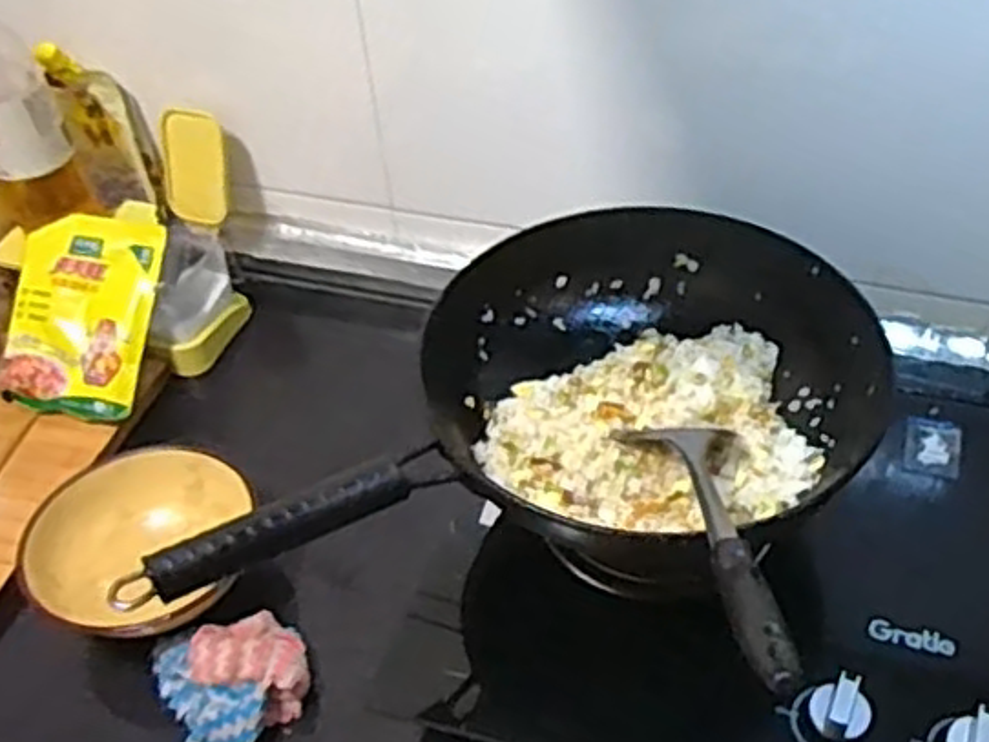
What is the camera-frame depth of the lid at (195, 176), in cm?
101.3
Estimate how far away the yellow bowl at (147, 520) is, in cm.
82.8
